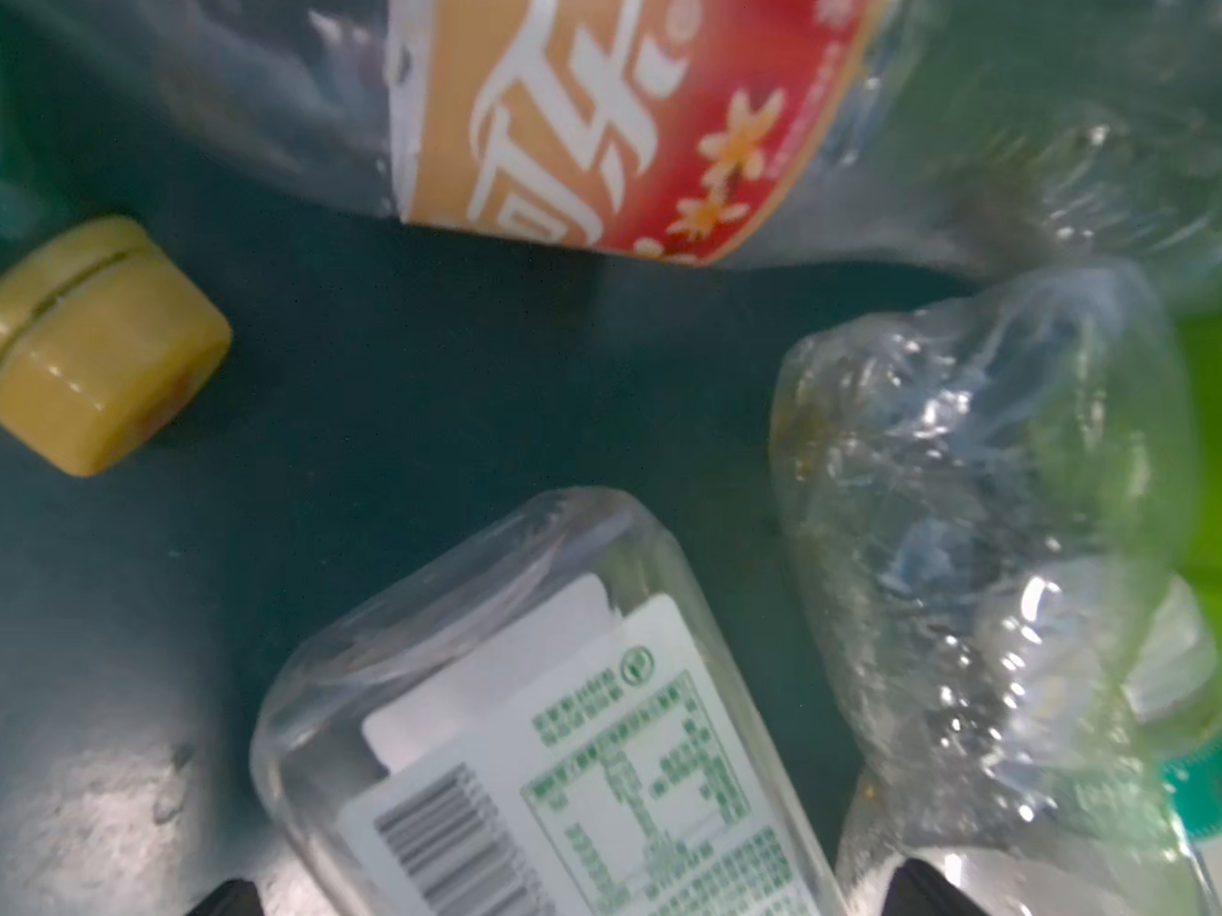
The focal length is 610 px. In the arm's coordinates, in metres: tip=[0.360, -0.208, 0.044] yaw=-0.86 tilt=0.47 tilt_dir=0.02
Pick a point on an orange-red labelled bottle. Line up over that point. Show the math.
Orange-red labelled bottle: pixel (603, 90)
Where the gripper would land: (561, 876)
Offset right in the image ≈ -0.003 m
Offset up in the image ≈ 0.093 m
Image right, in the arm's axes = (cos(yaw), sin(yaw)) = (cos(-0.86), sin(-0.86)) = (0.652, -0.758)
Image up, in the arm's axes = (-sin(yaw), cos(yaw)) = (0.758, 0.652)
Move = offset right × image right + offset up × image up = -0.003 × (0.652, -0.758) + 0.093 × (0.758, 0.652) = (0.069, 0.063) m
New position = tip + move = (0.360, -0.208) + (0.069, 0.063) = (0.429, -0.145) m
Length of the move = √(0.069² + 0.063²) = 0.093 m
Lined up before the move (within 0.02 m)? 0.093 ≥ 0.02, so no
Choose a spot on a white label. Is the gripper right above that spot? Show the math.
White label: pixel (554, 754)
Where the gripper would land: (561, 876)
Offset right in the image ≈ -0.003 m
Offset up in the image ≈ 0.022 m
Image right, in the arm's axes = (cos(yaw), sin(yaw)) = (cos(-0.86), sin(-0.86)) = (0.652, -0.758)
Image up, in the arm's axes = (-sin(yaw), cos(yaw)) = (0.758, 0.652)
Move = offset right × image right + offset up × image up = -0.003 × (0.652, -0.758) + 0.022 × (0.758, 0.652) = (0.015, 0.017) m
New position = tip + move = (0.360, -0.208) + (0.015, 0.017) = (0.375, -0.191) m
Length of the move = √(0.015² + 0.017²) = 0.023 m
Lined up (within 0.02 m)? 0.023 ≥ 0.02, so no
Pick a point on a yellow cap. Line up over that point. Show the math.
Yellow cap: pixel (79, 345)
Where the gripper would land: (561, 876)
Offset right in the image ≈ -0.058 m
Offset up in the image ≈ 0.072 m
Image right, in the arm's axes = (cos(yaw), sin(yaw)) = (cos(-0.86), sin(-0.86)) = (0.652, -0.758)
Image up, in the arm's axes = (-sin(yaw), cos(yaw)) = (0.758, 0.652)
Move = offset right × image right + offset up × image up = -0.058 × (0.652, -0.758) + 0.072 × (0.758, 0.652) = (0.017, 0.091) m
New position = tip + move = (0.360, -0.208) + (0.017, 0.091) = (0.377, -0.117) m
Length of the move = √(0.017² + 0.091²) = 0.093 m
Lined up before the move (within 0.02 m)? 0.093 ≥ 0.02, so no
